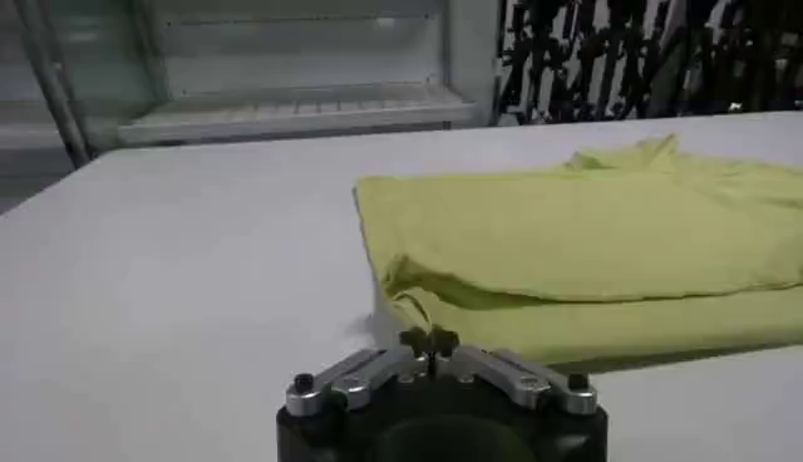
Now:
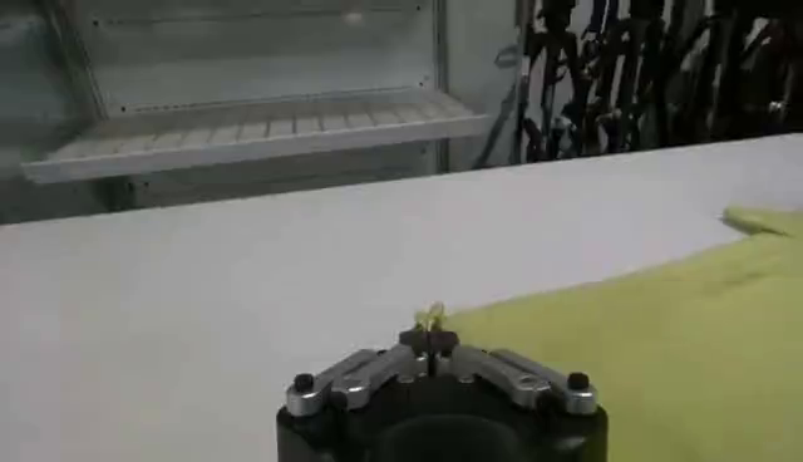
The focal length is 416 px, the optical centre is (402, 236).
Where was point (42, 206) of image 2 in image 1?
hidden
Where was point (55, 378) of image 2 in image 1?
[179, 202]
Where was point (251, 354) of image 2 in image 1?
[275, 197]
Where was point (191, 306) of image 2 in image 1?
[244, 182]
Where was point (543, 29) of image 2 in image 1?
[531, 35]
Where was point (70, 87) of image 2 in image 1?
[148, 73]
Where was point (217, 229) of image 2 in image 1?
[259, 153]
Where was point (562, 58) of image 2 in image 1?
[547, 59]
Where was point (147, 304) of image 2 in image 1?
[220, 180]
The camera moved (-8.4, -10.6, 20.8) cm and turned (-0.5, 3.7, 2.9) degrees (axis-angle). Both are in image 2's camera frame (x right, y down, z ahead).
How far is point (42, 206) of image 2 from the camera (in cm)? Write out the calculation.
Match in image 1: hidden, so can't triangulate
Depth by eye: about 80.0 cm
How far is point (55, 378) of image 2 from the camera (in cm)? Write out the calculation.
Match in image 1: (179, 202)
Lens distortion: small
Without the rotation = (179, 202) rotated by (0.5, -3.7, -2.9) degrees = (141, 209)
Shift in y = 209 - 378 = -169 px
Pixels from centre = 209 - 236 = -27 px
Depth = (focal length * move down - pixels from centre * move ahead) / shift = (416 * (-10.6) - (-27) * 20.8) / (-169) = (-4409.6 - (-561.6)) / (-169) = -3848 / (-169) = 22.8 cm
